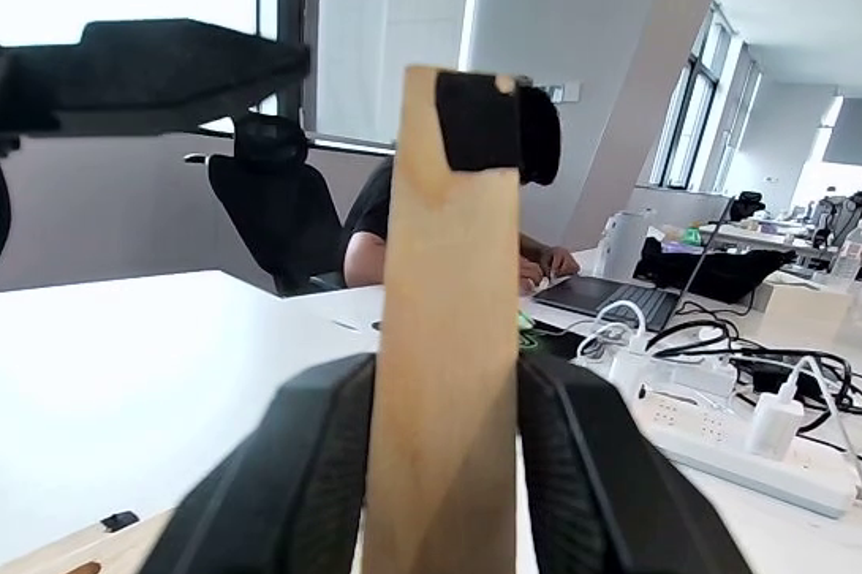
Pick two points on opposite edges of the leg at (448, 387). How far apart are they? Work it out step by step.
True span ≈ 2.6 cm
Edge pixels: (375, 386), (515, 388)
Apparent span = √((515 − 375)² + (388 − 386)²) = 140 px
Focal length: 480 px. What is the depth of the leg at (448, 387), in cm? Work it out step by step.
Distance from the camera = focal length × true span / apparent span = 480 × 2.6 / 140 = 8.9 cm
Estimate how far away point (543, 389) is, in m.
0.078
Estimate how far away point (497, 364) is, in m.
0.092
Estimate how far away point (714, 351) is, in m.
0.655
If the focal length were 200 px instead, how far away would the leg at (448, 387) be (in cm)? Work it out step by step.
Distance from the camera = focal length × true span / apparent span = 200 × 2.6 / 140 = 3.7 cm
